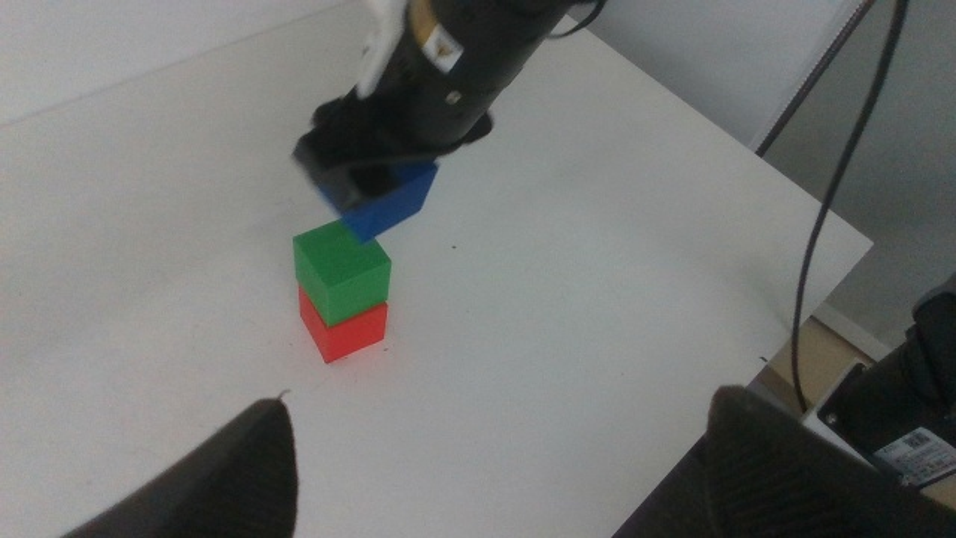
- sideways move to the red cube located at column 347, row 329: 10.0 centimeters to the left
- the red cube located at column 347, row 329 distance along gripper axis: 34.8 centimeters
